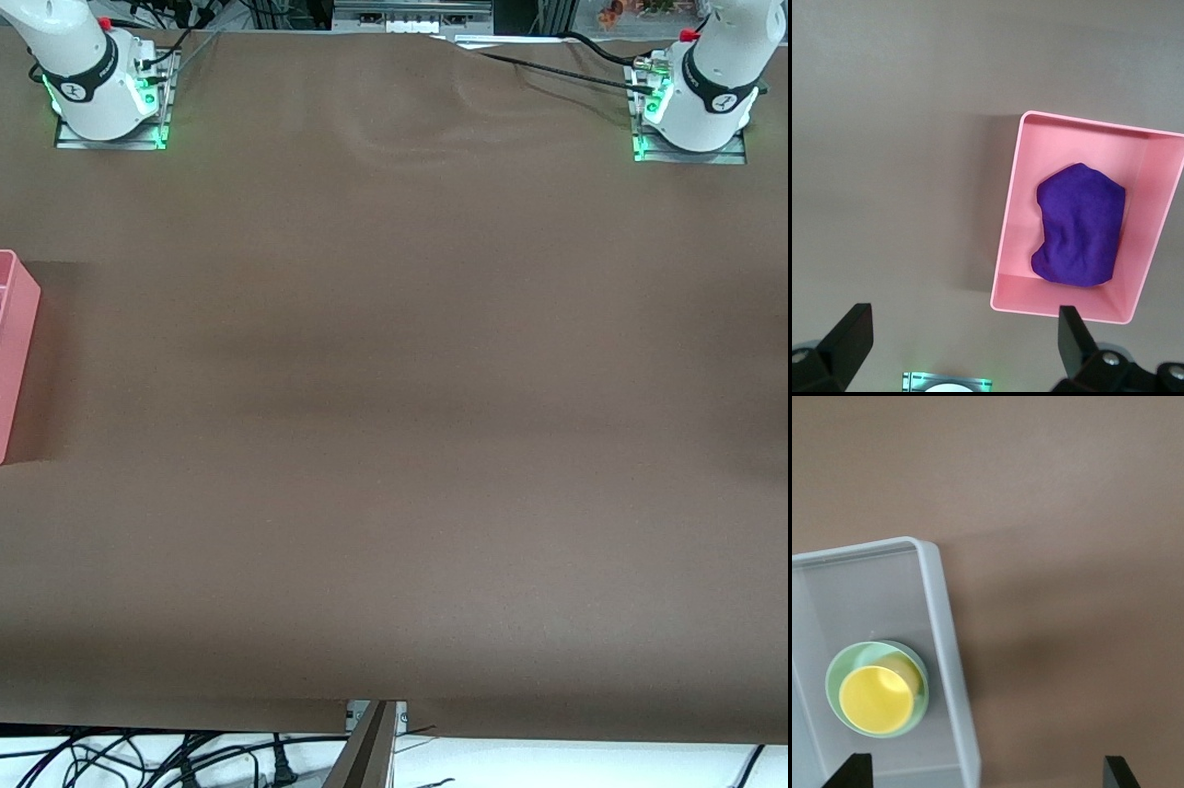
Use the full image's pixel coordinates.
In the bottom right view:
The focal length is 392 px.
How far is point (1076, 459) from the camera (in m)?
0.427
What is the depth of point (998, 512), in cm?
44.4
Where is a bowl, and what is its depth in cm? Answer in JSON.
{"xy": [876, 652], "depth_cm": 47.1}
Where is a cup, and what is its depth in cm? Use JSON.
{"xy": [876, 700], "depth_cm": 42.9}
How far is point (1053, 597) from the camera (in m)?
0.466
